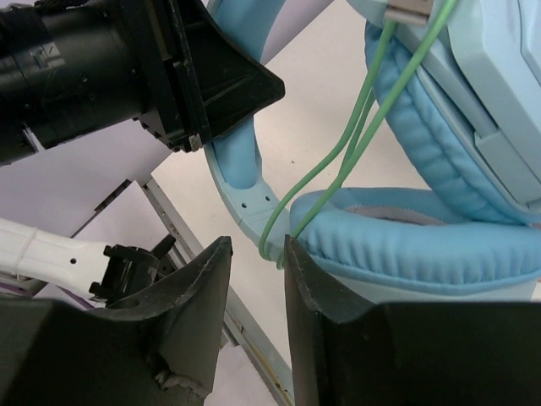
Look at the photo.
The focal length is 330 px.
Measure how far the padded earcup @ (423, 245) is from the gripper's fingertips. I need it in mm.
Approximately 70 mm.
